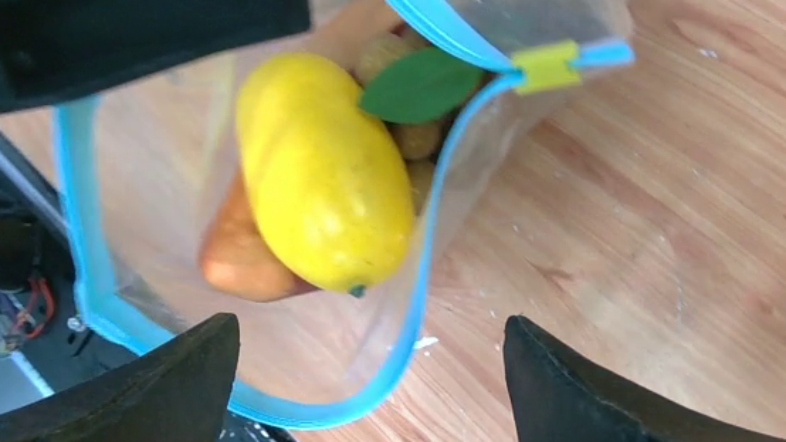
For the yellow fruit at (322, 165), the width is 0.060 m.
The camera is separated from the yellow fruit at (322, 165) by 0.197 m.
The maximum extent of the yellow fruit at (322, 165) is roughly 0.099 m.
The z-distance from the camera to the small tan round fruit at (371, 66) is 0.221 m.
